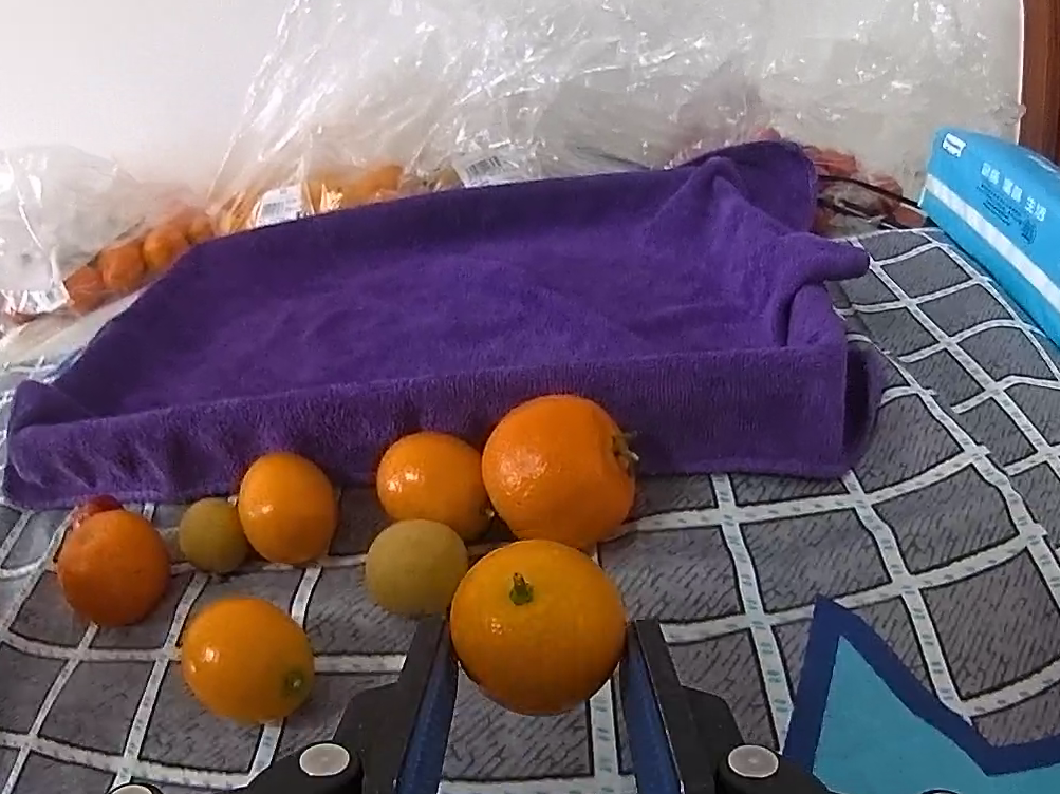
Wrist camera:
(1) Estimate the camera's range to the small orange at 535,613. Measure in mm.
Solution: around 103 millimetres
(2) Estimate the camera's range to the blue tissue pack at 1045,238. Measure in mm.
Solution: around 211 millimetres
(3) Estimate the camera's range to the purple towel at 670,299. Measure in mm.
Solution: around 277 millimetres
(4) Estimate the camera's range to the blue star at 893,752. Measure in mm.
Solution: around 122 millimetres
